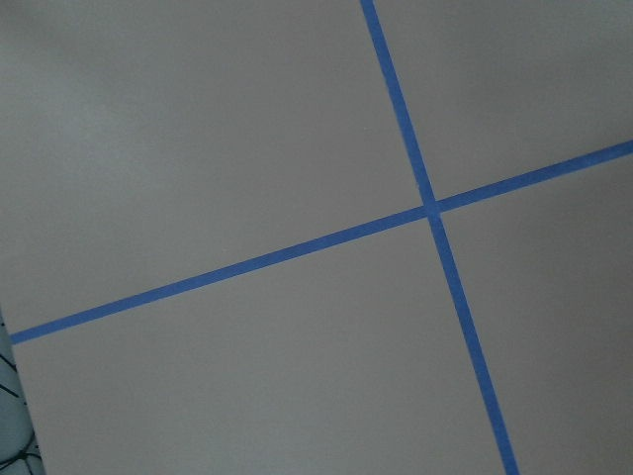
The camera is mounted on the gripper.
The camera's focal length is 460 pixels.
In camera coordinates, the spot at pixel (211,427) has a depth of 40 centimeters.
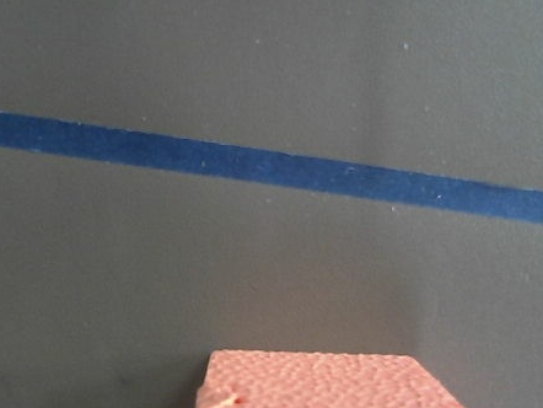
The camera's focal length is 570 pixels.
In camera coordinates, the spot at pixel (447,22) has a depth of 17 centimeters.
